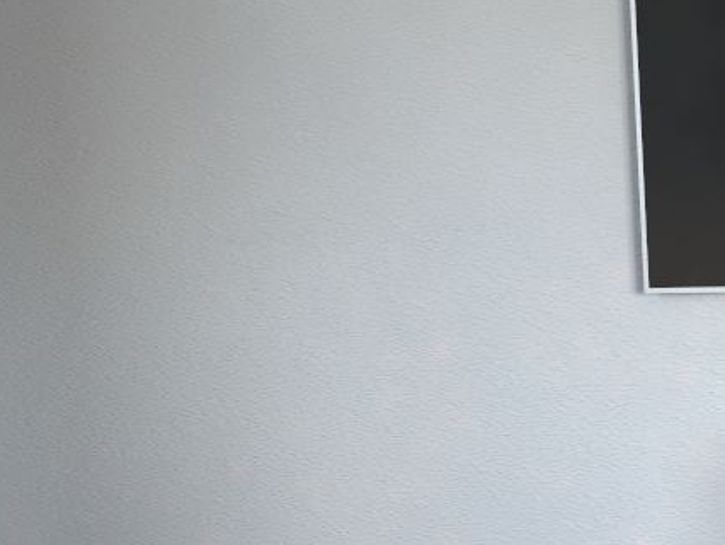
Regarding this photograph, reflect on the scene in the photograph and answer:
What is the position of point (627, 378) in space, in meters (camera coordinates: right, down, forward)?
(0.51, 0.20, 3.01)

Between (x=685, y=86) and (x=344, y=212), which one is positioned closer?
(x=685, y=86)

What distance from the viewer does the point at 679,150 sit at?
2.89 metres

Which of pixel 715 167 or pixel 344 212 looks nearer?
pixel 715 167

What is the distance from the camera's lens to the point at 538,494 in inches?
122

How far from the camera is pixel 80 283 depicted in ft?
10.9

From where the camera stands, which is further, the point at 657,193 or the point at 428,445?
the point at 428,445

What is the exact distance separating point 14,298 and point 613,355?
1328 millimetres

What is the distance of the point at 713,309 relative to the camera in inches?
116

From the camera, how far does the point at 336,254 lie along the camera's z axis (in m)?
3.15

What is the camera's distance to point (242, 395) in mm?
3245

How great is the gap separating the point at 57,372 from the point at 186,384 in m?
0.32

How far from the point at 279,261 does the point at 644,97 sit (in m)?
0.82

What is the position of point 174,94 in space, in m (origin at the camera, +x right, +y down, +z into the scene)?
(-0.40, -0.38, 3.20)

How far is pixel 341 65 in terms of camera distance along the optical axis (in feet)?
10.1

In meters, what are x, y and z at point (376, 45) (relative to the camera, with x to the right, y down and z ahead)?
(0.03, -0.46, 3.07)

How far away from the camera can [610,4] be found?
2929mm

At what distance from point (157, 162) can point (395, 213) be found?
0.54m

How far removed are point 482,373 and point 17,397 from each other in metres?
1.07

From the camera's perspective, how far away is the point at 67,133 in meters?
3.29

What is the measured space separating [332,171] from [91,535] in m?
1.01
